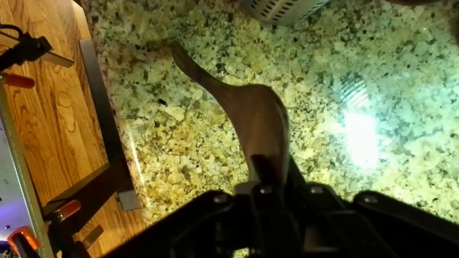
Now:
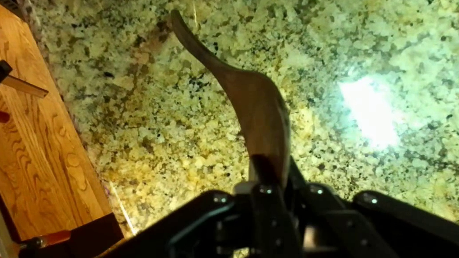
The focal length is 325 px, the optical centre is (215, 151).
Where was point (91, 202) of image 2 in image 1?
[77, 144]
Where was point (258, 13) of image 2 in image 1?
[308, 76]
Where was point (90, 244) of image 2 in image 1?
[88, 205]
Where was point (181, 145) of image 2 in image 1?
[214, 178]
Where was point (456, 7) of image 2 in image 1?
out of view
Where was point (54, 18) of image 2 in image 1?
[119, 35]
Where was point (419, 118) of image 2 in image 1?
[410, 195]
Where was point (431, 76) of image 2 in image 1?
[431, 163]
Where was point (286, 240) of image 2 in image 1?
on the gripper
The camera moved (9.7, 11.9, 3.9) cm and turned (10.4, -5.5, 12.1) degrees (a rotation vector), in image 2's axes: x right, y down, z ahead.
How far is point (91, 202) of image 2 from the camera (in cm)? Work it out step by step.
In image 1: (77, 144)
Lens distortion: small
Corrected for the turn = (77, 144) rotated by (-10.4, 5.5, -12.1) degrees = (118, 228)
Shift in x = 118 - 91 = 27 px
Pixels from centre = 118 - 215 = -97 px
Depth = (focal length * move right - pixels from centre * move ahead) / shift = (325 * 9.7 - (-97) * 3.9) / 27 = (3152.5 - (-378.3)) / 27 = 3530.8 / 27 = 130.8 cm
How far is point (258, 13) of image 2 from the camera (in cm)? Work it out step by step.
In image 1: (308, 76)
Lens distortion: small
Corrected for the turn = (308, 76) rotated by (-10.4, 5.5, -12.1) degrees = (327, 114)
Shift in y = 114 - 13 = 101 px
Pixels from centre = 114 - 151 = -37 px
Depth = (focal length * move down - pixels from centre * move ahead) / shift = (325 * 11.9 - (-37) * 3.9) / 101 = (3867.5 - (-144.3)) / 101 = 4011.8 / 101 = 39.7 cm
